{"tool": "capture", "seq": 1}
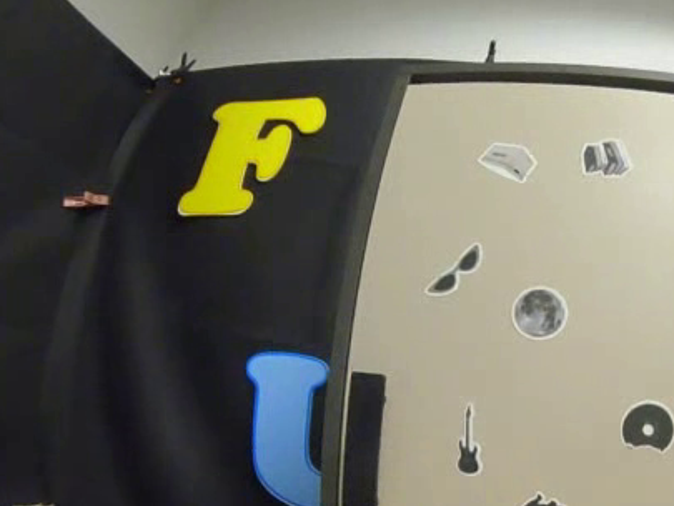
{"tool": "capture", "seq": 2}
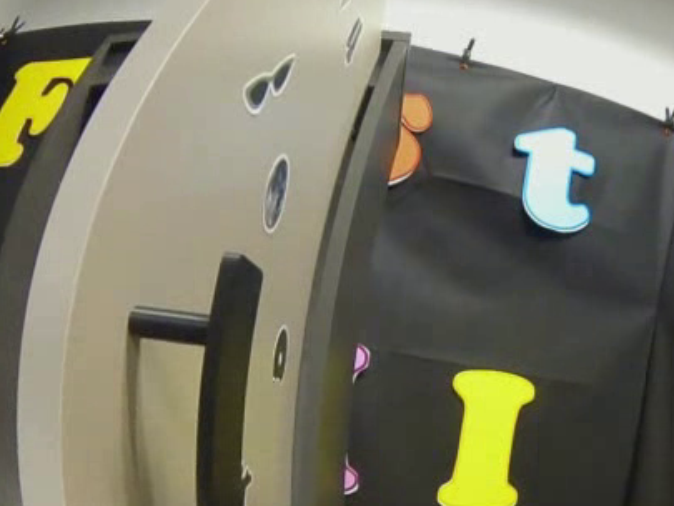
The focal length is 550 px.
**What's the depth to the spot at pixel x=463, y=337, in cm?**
101.0 cm

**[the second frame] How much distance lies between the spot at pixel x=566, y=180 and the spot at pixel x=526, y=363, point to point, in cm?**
47.2 cm

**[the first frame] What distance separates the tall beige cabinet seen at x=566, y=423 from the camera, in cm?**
36.8 cm

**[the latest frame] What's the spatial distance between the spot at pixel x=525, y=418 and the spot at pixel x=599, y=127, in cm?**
81.9 cm

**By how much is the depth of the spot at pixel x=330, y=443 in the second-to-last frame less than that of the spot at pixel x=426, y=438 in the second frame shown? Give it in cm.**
51.2 cm

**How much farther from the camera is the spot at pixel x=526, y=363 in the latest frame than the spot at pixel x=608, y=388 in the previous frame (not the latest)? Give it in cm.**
63.1 cm

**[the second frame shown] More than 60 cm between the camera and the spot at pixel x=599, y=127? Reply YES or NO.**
YES

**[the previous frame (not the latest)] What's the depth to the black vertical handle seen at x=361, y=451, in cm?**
41.7 cm

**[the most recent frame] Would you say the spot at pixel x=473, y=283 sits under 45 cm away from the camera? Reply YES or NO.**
NO

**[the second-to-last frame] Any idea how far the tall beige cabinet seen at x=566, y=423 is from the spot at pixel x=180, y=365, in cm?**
85.8 cm

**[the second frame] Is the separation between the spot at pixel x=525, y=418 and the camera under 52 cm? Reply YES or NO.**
NO

